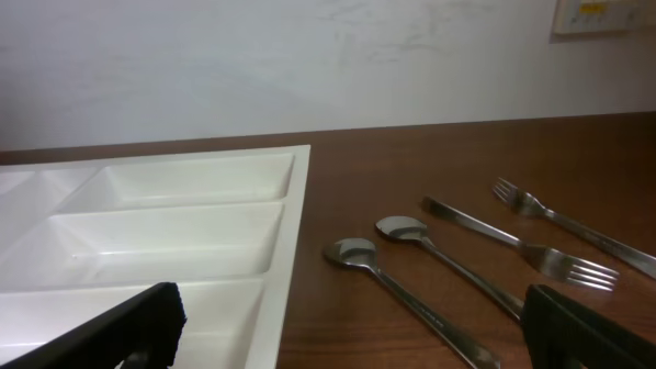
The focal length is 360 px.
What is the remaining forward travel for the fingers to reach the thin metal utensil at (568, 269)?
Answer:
Around 7.1 inches to go.
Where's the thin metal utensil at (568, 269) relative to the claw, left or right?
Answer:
Pretty sure it's right.
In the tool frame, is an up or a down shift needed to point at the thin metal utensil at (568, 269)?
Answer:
Move the gripper down.
